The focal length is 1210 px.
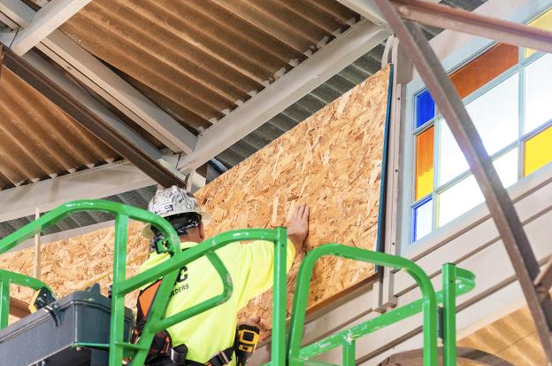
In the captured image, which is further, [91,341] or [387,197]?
[387,197]

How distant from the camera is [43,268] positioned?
527 inches

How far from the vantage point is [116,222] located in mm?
7640

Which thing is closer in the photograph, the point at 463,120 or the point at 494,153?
the point at 463,120

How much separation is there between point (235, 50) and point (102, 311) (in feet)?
17.5

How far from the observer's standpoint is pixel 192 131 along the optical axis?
13.5 metres

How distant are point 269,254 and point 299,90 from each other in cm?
356

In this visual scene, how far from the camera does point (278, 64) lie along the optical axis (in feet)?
40.5

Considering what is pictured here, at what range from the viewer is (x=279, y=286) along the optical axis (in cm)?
695

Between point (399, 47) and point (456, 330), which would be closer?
point (456, 330)

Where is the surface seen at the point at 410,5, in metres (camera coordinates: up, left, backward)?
(1.06, -0.81, -7.26)

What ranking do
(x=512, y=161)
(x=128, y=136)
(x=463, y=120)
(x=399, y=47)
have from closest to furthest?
(x=463, y=120) < (x=512, y=161) < (x=399, y=47) < (x=128, y=136)

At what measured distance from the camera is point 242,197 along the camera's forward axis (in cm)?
1132

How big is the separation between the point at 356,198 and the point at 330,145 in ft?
2.51

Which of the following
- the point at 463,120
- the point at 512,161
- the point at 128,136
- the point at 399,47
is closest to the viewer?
the point at 463,120

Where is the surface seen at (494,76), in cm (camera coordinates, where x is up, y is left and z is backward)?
(80, -164, -909)

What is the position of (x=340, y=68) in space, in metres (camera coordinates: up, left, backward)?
(1.12, -0.63, -11.87)

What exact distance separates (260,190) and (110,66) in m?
2.79

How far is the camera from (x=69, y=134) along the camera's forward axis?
1379cm

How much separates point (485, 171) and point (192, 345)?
240 cm

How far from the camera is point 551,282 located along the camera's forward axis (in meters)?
6.87

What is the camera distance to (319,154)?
10475mm

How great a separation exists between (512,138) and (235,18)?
410cm
